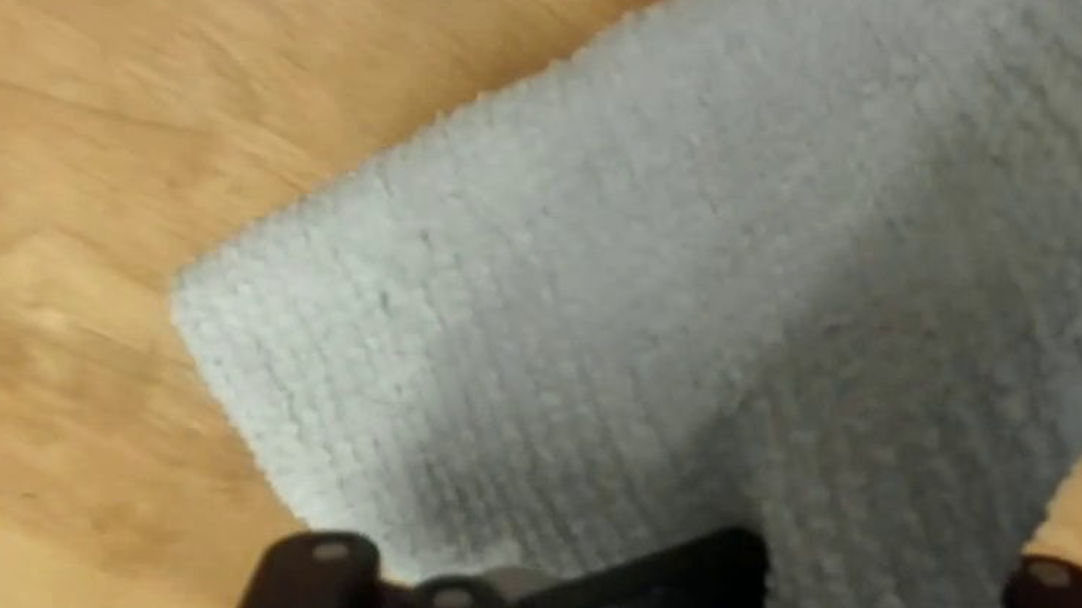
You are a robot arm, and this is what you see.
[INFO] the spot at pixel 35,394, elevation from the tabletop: 0.000 m
